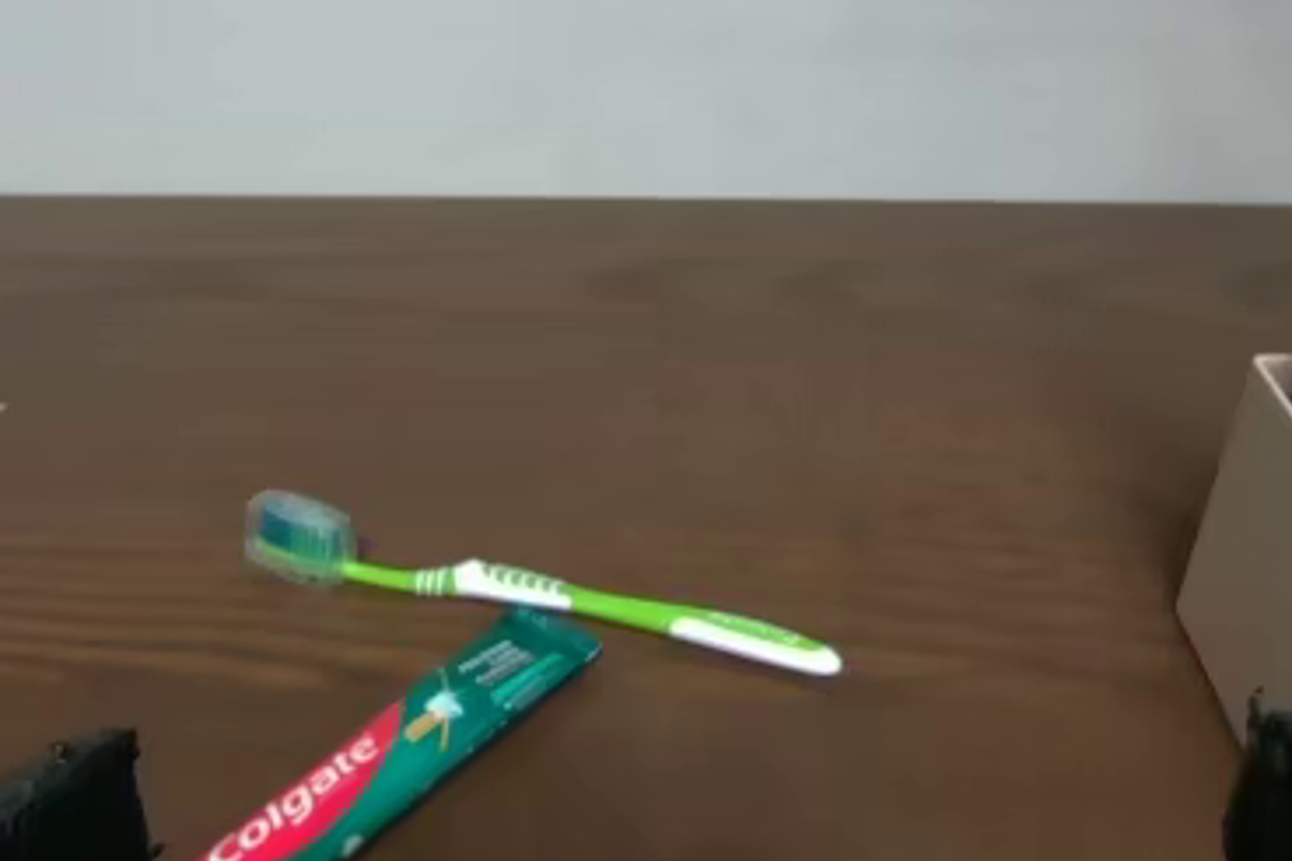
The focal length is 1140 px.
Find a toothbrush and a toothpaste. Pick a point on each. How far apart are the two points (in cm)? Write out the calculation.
Toothbrush: at (295, 530), depth ≈ 35.7 cm
Toothpaste: at (327, 813), depth ≈ 26.7 cm
Difference in the image plane ≈ 6.6 cm
Depth difference = 35.7 − 26.7 = 9.0 cm
Straight-line distance = √(difference in the image plane² + depth difference²) = √(6.6² + 9.0²) = 11.2 cm
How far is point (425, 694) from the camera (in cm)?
30.1
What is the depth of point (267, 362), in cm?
47.9
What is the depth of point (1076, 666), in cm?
33.2
